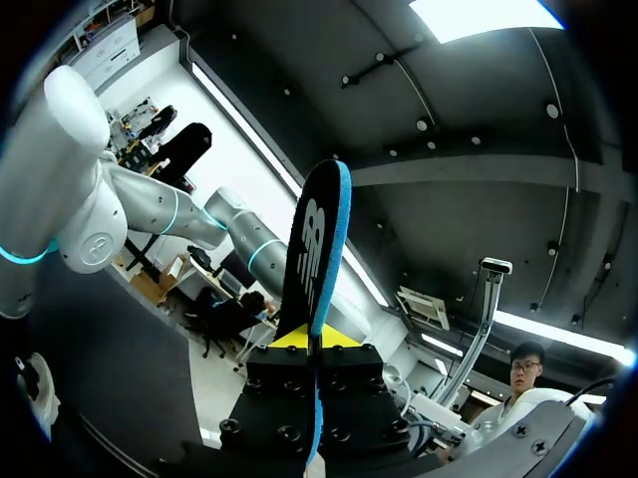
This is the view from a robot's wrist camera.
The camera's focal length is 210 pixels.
Input: Please tell me whether the surface at <344, 160> or the surface at <225, 290> is farther from the camera.
Output: surface at <344, 160>
Input: distance the surface at <344, 160> and the surface at <381, 179>
Use m. Digits only.
Output: 0.92
Input: Could you estimate how far the surface at <381, 179> is from the camera (m)? Digits only.
Output: 2.42
